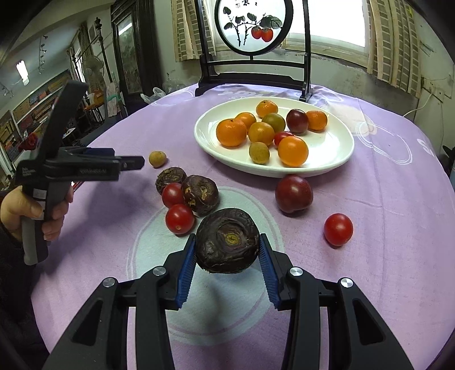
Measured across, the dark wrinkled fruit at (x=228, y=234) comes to 4.1 centimeters.
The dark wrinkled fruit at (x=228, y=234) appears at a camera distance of 10.8 centimeters.
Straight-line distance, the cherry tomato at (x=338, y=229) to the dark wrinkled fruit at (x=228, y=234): 10.3 centimeters.
